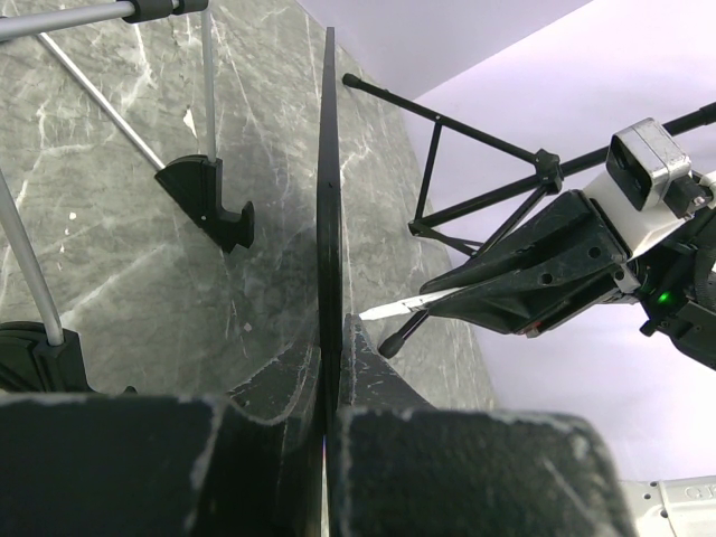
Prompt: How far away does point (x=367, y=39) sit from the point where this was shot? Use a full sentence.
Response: The camera sees point (x=367, y=39) at a depth of 30.5 in.

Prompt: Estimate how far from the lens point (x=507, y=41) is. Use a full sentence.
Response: The estimated depth of point (x=507, y=41) from the camera is 33.0 in.

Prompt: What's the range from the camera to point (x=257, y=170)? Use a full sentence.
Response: From where the picture was taken, point (x=257, y=170) is about 15.2 in away.

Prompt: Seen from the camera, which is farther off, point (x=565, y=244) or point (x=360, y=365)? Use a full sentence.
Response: Of the two, point (x=565, y=244) and point (x=360, y=365), the farther is point (x=565, y=244).

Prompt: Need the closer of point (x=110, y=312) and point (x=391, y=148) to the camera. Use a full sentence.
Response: Comparing point (x=110, y=312) with point (x=391, y=148), the nearer to the camera is point (x=110, y=312).

